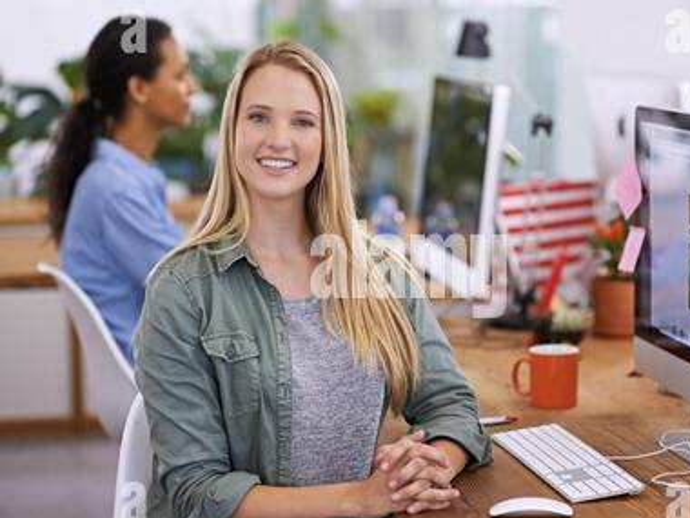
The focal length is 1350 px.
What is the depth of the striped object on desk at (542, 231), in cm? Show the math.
Opposite edges: (540, 181), (540, 284)
True size ~ 23.4 cm
Apparent size = 284 - 181 = 103 px
Depth = focal length * true size / apparent size = 1350 * 23.4 / 103 = 306.7 cm
